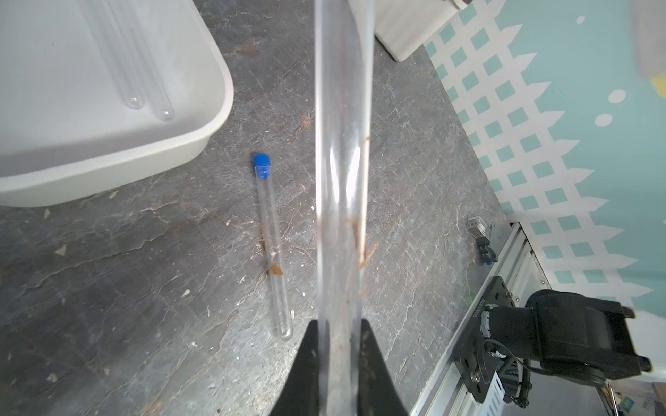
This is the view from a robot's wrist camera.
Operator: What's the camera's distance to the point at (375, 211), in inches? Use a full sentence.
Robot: Looking through the camera, the point at (375, 211) is about 12.1 inches away.
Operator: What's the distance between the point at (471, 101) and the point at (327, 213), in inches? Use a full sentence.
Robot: The distance from the point at (471, 101) to the point at (327, 213) is 25.0 inches.
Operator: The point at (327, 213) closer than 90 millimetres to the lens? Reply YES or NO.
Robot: YES
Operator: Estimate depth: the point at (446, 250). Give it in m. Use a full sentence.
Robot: Along the camera's viewing axis, the point at (446, 250) is 0.374 metres out.
